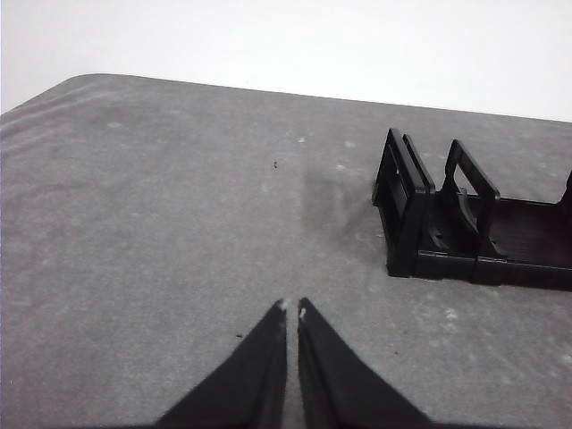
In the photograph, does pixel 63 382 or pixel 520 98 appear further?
pixel 520 98

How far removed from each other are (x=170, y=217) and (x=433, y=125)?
1.485ft

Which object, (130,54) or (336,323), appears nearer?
(336,323)

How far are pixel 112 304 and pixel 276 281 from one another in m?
0.114

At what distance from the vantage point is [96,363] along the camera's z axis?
234mm

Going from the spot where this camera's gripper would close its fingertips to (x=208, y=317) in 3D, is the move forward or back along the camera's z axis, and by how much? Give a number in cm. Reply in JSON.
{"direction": "forward", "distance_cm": 14.7}

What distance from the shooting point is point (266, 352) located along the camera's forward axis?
0.089m

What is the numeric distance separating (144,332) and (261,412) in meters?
0.199

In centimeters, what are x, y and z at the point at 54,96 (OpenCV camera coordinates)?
(-35.0, -17.5, 59.9)

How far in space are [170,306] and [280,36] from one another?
0.535m

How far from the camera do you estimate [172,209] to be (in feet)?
1.230

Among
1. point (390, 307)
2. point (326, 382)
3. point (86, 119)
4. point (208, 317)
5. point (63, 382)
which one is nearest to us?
point (326, 382)

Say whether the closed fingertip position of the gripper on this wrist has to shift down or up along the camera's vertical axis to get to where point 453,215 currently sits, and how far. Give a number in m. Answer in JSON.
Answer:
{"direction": "up", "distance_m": 0.029}

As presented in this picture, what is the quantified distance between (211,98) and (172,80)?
112 millimetres

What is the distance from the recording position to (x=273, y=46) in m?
0.679

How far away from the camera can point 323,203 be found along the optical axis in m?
0.410

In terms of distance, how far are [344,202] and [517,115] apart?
488 mm

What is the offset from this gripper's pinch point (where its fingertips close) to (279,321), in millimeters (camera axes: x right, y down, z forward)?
(-5, -2, -17)

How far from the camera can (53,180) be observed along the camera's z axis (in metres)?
0.398

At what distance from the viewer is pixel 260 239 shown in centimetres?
34.9

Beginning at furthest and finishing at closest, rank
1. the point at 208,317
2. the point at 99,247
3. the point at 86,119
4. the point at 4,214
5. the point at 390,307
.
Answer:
1. the point at 86,119
2. the point at 4,214
3. the point at 99,247
4. the point at 390,307
5. the point at 208,317

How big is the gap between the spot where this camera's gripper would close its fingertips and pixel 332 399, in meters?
0.051

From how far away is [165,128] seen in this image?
535 millimetres

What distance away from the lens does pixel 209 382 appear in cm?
7.9

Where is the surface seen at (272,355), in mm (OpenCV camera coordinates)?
(-5, 31, 89)

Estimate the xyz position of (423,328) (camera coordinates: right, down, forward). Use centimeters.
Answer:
(9.0, 7.8, 28.1)

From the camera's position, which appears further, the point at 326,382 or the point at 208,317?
the point at 208,317
